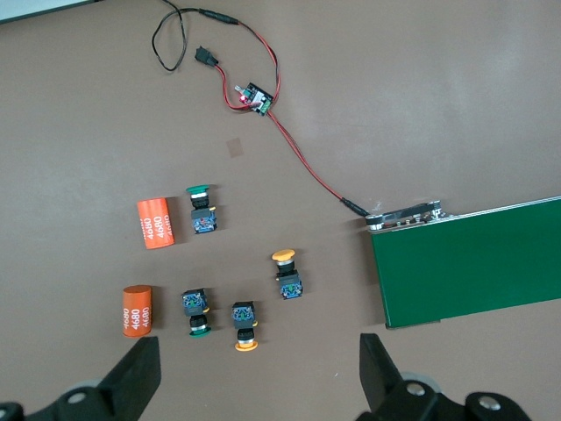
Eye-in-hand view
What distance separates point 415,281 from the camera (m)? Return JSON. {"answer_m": 0.511}
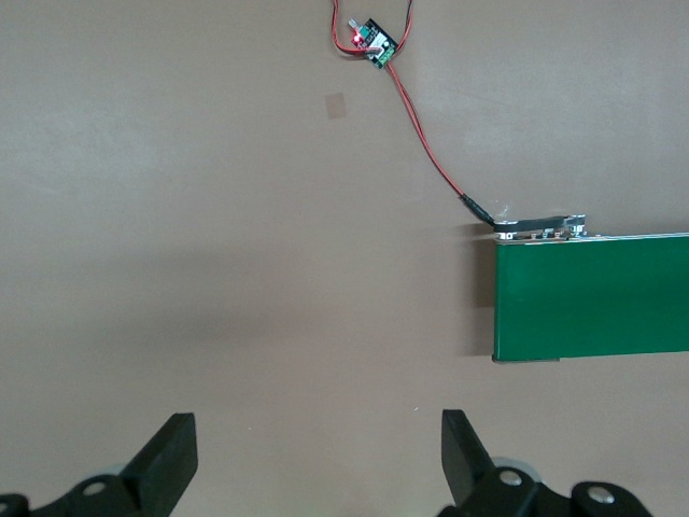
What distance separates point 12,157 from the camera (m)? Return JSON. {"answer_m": 0.540}
